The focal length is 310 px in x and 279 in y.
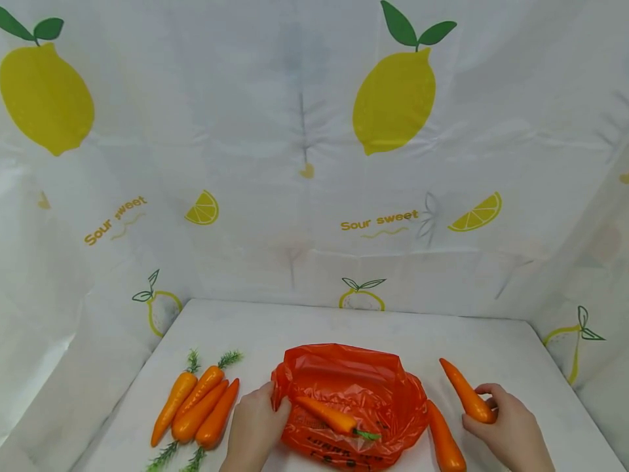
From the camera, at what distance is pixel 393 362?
0.62 meters

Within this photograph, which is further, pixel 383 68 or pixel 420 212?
pixel 420 212

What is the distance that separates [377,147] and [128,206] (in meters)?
0.56

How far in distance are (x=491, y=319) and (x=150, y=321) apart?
91.8 centimetres

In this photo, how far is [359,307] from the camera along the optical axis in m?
0.89

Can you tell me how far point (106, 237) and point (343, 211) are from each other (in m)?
0.52

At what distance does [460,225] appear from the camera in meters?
0.68

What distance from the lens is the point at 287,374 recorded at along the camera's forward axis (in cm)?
61.4

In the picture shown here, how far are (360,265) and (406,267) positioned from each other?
0.380 feet

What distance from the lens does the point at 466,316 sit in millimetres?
852

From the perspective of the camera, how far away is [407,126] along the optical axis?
538mm

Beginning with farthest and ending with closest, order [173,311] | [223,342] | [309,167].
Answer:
[173,311] → [223,342] → [309,167]

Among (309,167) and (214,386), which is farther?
(214,386)

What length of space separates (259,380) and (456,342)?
1.622ft

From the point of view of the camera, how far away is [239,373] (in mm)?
713

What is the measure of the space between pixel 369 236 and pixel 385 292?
0.22 m

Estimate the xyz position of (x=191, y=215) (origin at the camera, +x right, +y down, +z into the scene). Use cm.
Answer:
(-28.6, -5.2, 72.3)

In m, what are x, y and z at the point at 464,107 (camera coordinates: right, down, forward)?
(0.256, -0.245, 0.518)

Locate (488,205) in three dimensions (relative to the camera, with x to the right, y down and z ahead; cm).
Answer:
(37.3, -7.3, 64.6)

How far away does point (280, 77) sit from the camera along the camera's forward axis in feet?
1.69

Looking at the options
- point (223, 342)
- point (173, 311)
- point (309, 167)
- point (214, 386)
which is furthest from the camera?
point (173, 311)

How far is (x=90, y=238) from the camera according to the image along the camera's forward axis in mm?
644

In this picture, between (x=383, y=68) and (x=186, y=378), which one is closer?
(x=383, y=68)
